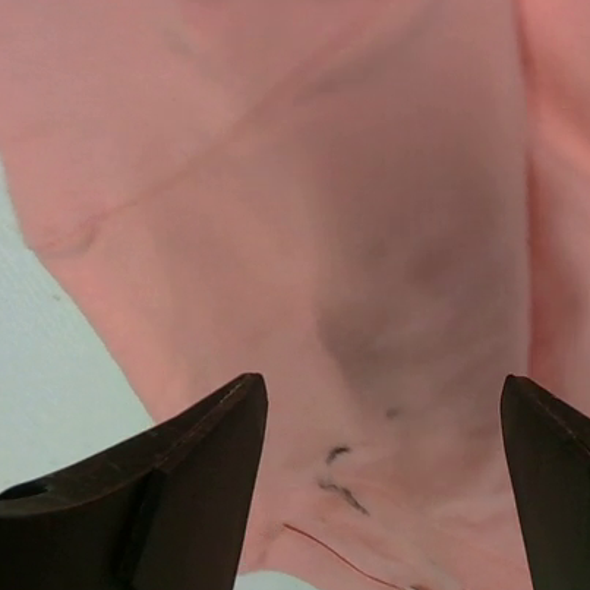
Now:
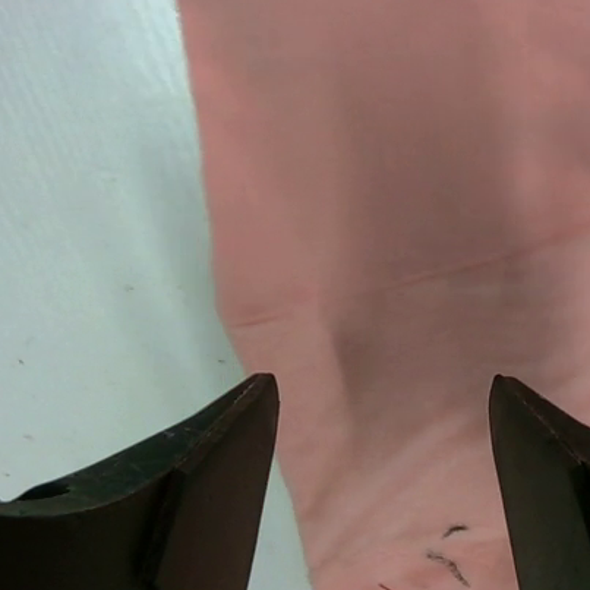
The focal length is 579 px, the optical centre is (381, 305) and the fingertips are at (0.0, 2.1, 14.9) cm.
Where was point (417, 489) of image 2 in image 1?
[284, 411]
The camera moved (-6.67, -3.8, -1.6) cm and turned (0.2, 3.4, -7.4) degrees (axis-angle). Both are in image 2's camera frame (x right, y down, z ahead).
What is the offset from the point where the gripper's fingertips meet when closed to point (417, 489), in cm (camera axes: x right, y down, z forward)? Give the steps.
In image 1: (284, 411)
Lens distortion: small
Corrected for the turn = (284, 411) rotated by (-0.2, -3.4, 7.4) degrees = (235, 399)
Parallax in x = 235 - 417 = -182 px
Pixels from centre = 235 - 381 = -146 px
Depth = (focal length * move right - pixels from centre * move ahead) / parallax = (579 * (-6.67) - (-146) * (-1.6)) / (-182) = (-3861.93 - 233.6) / (-182) = -4095.53 / (-182) = 22.5 cm
Right of the camera = (x - centre x) * depth / focal length = (417 - 381) * 22.5 / 579 = 1.4 cm
Down from the camera = (y - centre y) * depth / focal length = (489 - 305) * 22.5 / 579 = 7.2 cm
Offset = (right, down, depth) - fingertips = (1.4, 7.2, 22.5) - (0.0, 2.1, 14.9) = (1.4, 5.1, 7.6) cm
Would the fingertips close on that exact spot? no
